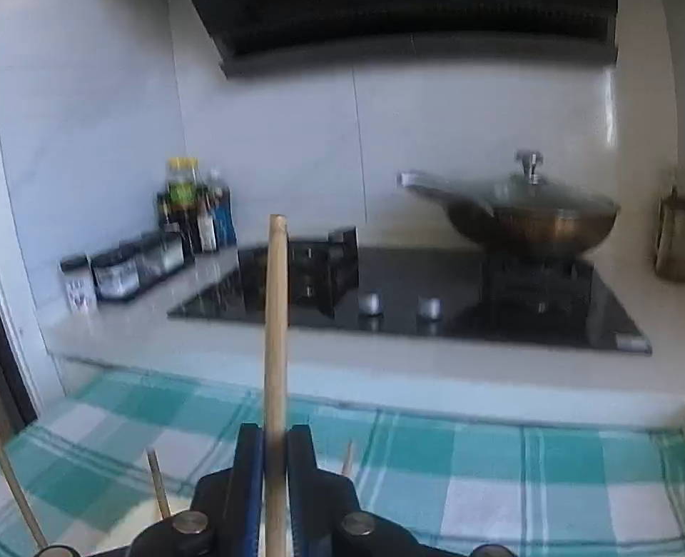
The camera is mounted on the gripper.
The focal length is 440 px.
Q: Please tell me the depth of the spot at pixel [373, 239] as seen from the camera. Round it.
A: Maybe 105 centimeters.
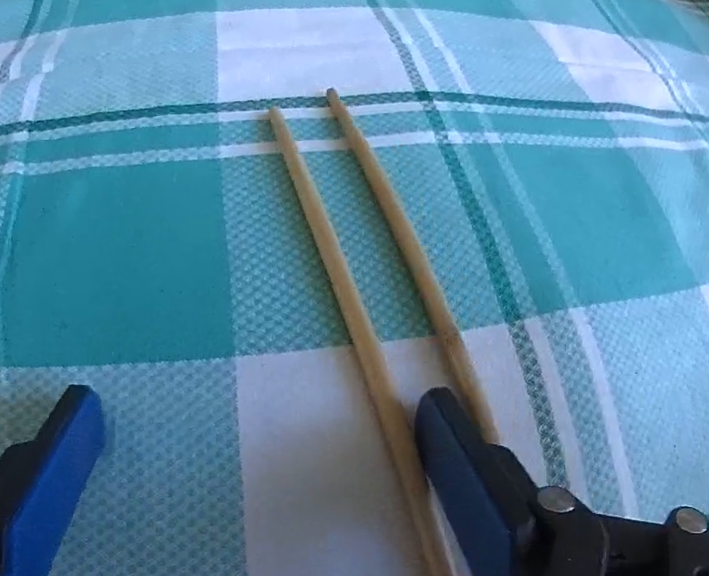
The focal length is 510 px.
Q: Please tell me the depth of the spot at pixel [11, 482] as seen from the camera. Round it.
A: Maybe 7 centimeters.
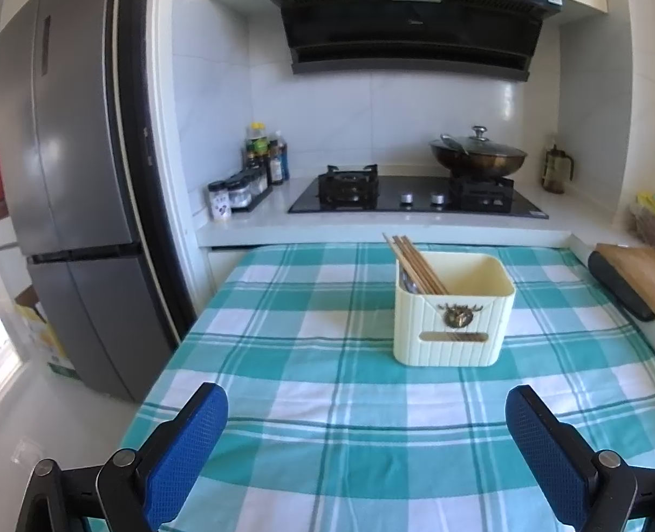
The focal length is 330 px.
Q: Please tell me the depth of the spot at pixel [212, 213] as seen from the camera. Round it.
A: Maybe 90 centimeters.
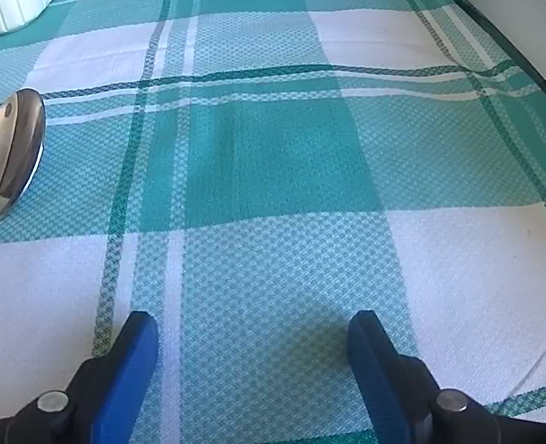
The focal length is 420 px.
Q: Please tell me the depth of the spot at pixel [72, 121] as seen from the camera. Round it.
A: Maybe 18 centimeters.
